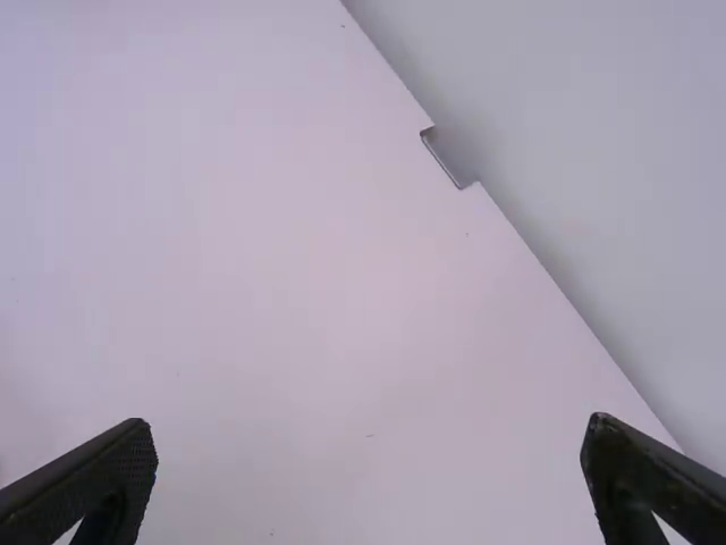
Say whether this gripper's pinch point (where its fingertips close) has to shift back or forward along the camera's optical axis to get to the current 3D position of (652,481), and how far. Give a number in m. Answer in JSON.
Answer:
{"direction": "back", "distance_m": 0.023}

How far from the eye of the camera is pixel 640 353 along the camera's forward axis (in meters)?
0.410

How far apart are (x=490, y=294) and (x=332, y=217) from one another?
144 mm

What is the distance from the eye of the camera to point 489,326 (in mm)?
347

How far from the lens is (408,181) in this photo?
0.369 metres

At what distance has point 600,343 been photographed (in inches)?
15.92

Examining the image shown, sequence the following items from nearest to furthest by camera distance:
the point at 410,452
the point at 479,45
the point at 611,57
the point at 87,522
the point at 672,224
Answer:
the point at 87,522 → the point at 410,452 → the point at 611,57 → the point at 672,224 → the point at 479,45

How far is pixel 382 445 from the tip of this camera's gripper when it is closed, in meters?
0.185

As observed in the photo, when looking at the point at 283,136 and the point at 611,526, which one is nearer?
the point at 611,526

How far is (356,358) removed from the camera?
282mm

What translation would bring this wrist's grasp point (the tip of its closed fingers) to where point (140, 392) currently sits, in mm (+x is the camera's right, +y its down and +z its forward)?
(-112, 22, 124)

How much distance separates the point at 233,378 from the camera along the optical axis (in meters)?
0.242

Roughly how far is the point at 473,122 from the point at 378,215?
6.15 inches

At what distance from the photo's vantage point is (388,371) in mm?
289

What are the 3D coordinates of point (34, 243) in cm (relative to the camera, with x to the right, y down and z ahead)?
(-16.7, -1.7, 22.3)

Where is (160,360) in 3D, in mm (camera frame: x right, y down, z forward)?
(-105, 43, 229)

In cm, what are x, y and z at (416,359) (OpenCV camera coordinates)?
(3.6, 5.5, 30.3)

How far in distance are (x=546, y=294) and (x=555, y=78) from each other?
0.179 meters

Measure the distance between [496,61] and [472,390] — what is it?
274mm

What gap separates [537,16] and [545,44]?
0.072 feet

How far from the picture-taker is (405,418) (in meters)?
0.281

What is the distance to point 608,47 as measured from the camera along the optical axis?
0.322m

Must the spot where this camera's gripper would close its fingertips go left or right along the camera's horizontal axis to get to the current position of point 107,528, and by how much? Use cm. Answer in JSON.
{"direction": "left", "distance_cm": 4.8}

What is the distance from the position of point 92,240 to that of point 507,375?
0.288m

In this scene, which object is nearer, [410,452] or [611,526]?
[611,526]

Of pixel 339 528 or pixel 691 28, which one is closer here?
pixel 339 528

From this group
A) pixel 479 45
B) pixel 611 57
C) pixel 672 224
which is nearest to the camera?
pixel 611 57
